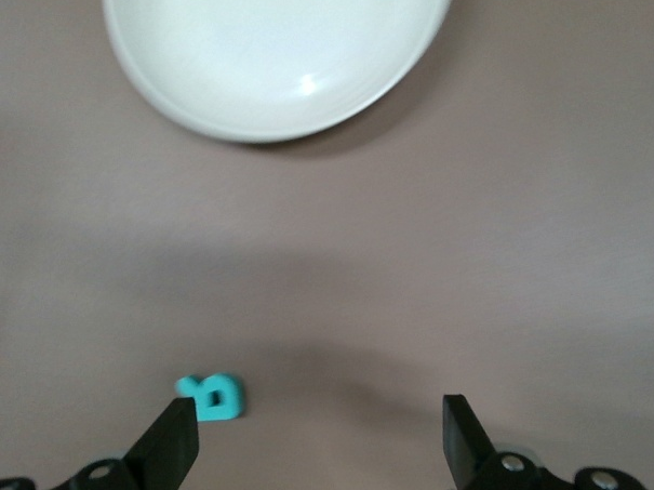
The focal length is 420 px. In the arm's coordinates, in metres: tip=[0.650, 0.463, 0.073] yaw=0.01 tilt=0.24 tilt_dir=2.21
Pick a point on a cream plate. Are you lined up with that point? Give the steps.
Cream plate: at (276, 53)
Spot straight below the gripper: (347, 363)
Gap right in the image ≈ -0.039 m
Gap up in the image ≈ 0.184 m
Image right, in the arm's axes = (cos(yaw), sin(yaw)) = (cos(0.01), sin(0.01)) = (1.000, 0.010)
Image up, in the arm's axes = (-sin(yaw), cos(yaw)) = (-0.010, 1.000)
Move = gap right × image right + gap up × image up = -0.039 × (1.000, 0.010) + 0.184 × (-0.010, 1.000) = (-0.041, 0.184) m
New position = tip + move = (0.650, 0.463) + (-0.041, 0.184) = (0.609, 0.647) m
Distance to move = √((-0.041)² + 0.184²) = 0.189 m
Lined up (within 0.02 m)? 0.189 ≥ 0.02, so no
